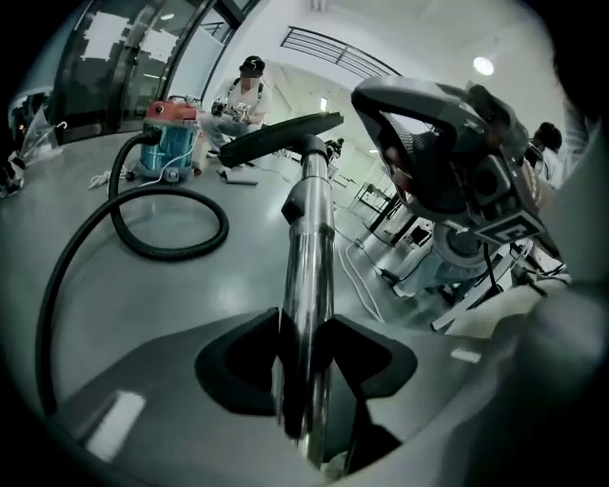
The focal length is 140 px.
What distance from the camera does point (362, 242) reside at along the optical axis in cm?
120.9

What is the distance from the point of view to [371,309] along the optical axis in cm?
59.4

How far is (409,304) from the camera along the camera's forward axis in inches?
30.74

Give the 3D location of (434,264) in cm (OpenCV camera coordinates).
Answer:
(75.3, 13.4, 65.6)

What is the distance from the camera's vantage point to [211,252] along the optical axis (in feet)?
1.484

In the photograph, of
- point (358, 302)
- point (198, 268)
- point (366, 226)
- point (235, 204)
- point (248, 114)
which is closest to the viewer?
point (198, 268)

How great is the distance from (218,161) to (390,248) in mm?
2098

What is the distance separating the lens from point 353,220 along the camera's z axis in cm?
166.9

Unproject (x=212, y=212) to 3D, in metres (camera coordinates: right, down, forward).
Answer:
(-0.425, -0.137, 0.602)

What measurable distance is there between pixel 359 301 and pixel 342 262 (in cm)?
24.9

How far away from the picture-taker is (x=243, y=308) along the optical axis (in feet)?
1.208

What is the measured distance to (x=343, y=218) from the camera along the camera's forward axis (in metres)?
1.522

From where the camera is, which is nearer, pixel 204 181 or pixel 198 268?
pixel 198 268

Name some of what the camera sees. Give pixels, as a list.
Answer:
- wand (309,256)

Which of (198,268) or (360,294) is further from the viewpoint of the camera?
(360,294)

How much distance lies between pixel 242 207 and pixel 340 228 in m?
0.796

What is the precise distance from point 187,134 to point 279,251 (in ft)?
2.528

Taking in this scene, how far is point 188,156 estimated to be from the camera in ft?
1.955
